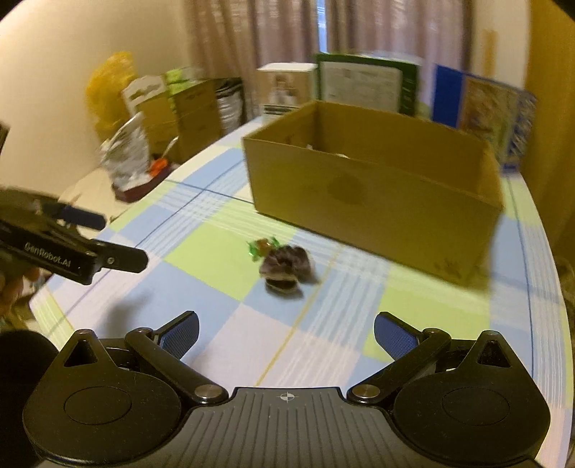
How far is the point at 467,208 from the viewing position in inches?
9.05

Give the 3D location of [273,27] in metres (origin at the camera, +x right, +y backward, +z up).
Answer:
(-0.081, -1.204, 1.318)

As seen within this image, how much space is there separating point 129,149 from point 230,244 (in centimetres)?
103.6

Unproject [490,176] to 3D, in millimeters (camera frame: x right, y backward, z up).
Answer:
(279, -282, 99)

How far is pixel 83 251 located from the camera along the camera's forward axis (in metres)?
0.125

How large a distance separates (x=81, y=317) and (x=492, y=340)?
43.2 cm

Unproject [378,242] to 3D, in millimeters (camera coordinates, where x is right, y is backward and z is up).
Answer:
(118, -334, 8)

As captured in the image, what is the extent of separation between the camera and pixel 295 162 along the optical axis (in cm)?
32.2

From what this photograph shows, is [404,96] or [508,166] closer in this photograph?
[404,96]

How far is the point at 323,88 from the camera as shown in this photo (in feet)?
1.539

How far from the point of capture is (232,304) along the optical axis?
1.016 feet

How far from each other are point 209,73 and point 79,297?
6.394ft

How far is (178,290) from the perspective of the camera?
0.326 m

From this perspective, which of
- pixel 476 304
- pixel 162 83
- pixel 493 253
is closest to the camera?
pixel 476 304

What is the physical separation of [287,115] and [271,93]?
212 millimetres

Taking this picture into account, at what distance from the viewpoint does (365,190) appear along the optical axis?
29.3cm

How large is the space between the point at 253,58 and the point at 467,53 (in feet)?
4.123

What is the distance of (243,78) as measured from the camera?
1489 millimetres

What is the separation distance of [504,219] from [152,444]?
0.563 metres

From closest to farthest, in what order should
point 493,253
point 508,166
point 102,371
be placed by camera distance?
1. point 102,371
2. point 493,253
3. point 508,166

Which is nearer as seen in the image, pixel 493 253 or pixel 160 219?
pixel 493 253

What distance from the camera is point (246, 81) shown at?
148.9cm
